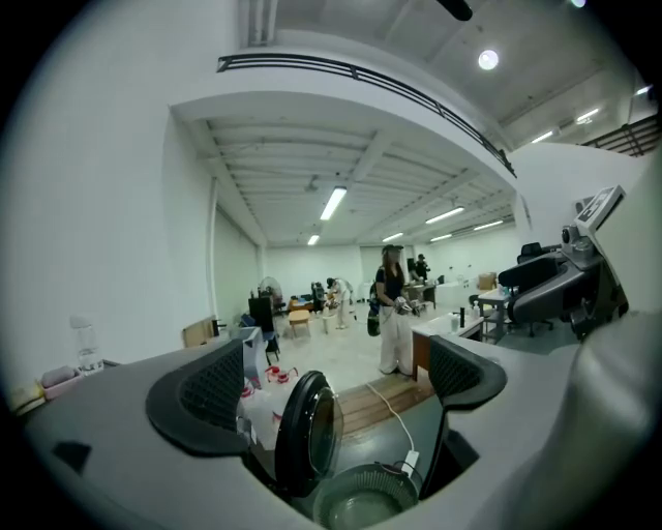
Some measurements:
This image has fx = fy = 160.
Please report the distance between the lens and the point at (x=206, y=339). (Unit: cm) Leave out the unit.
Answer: 122
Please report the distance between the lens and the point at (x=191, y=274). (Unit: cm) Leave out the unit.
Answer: 121
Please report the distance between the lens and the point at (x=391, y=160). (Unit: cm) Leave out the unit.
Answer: 200
